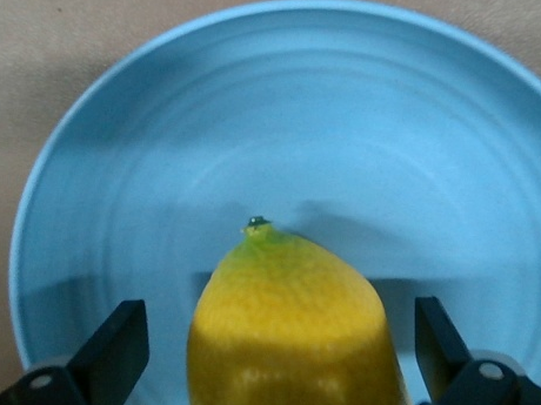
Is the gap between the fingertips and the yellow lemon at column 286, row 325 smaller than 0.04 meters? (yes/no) No
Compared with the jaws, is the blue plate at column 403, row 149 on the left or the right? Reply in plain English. Relative to my fingers, the blue plate at column 403, row 149 is on my right.
